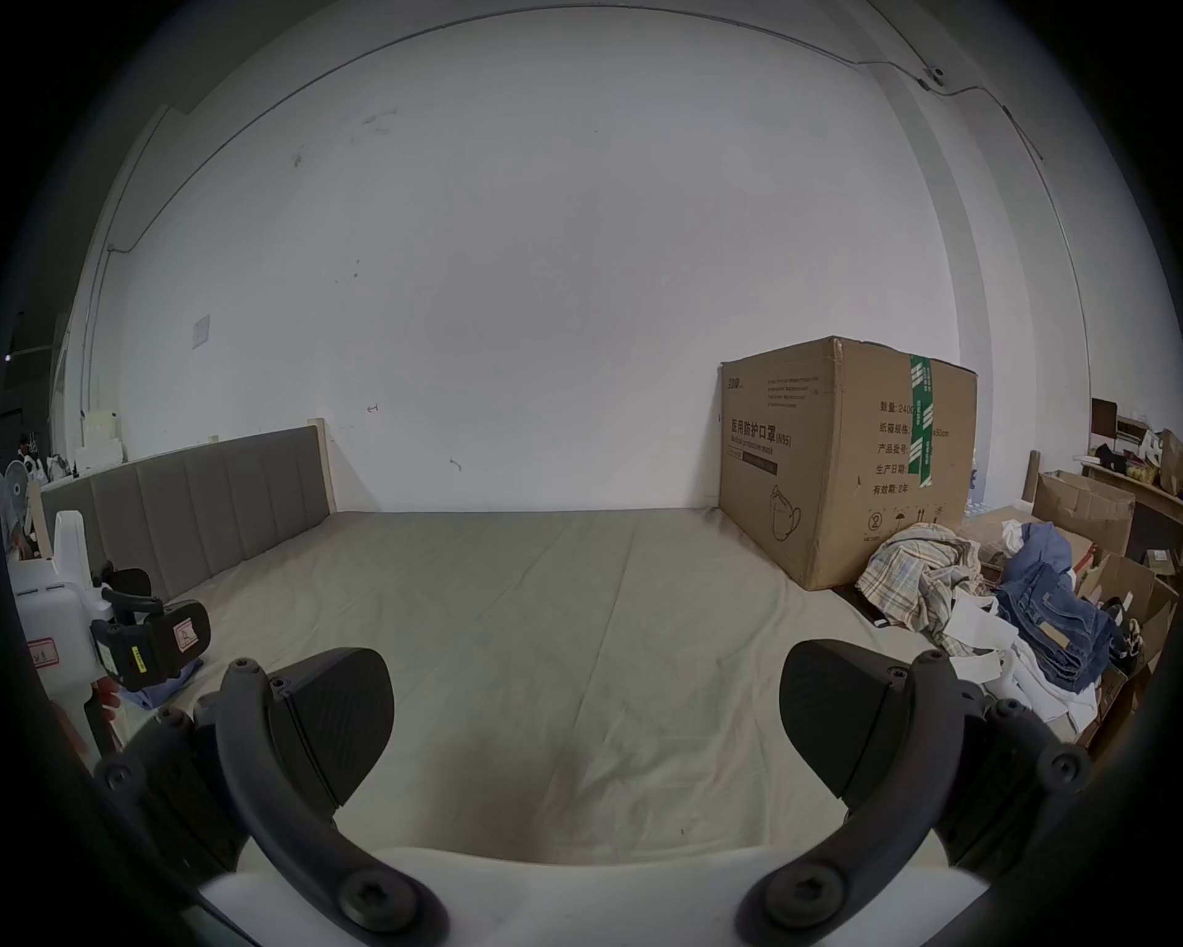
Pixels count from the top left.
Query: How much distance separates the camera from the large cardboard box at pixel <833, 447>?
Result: Roughly 21.2in.
